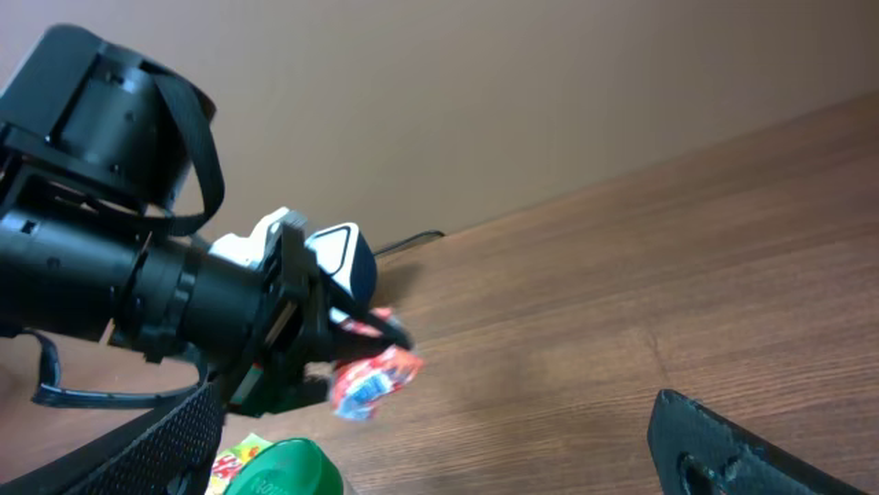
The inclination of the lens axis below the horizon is 24°.
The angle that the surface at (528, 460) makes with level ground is 0°.
